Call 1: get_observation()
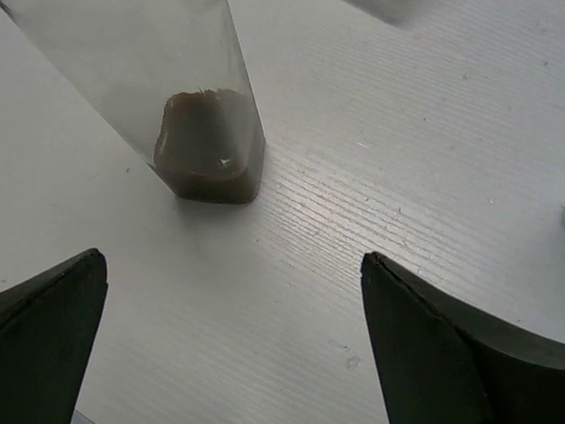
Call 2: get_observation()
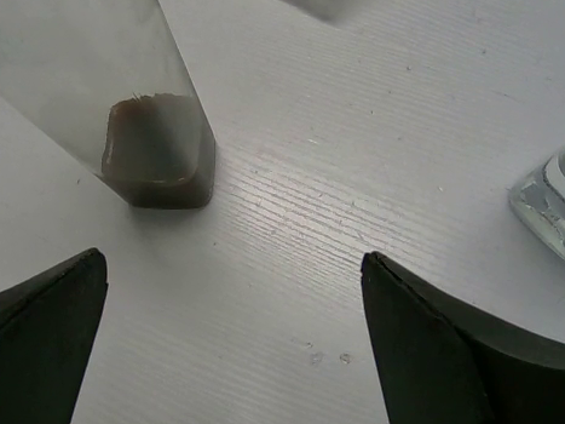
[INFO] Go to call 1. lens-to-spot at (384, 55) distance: 30 centimeters
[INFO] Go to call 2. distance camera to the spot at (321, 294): 26 centimeters
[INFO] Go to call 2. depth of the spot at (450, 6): 31 centimeters
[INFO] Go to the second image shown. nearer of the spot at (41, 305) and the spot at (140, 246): the spot at (41, 305)
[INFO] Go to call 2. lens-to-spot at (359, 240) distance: 27 centimeters
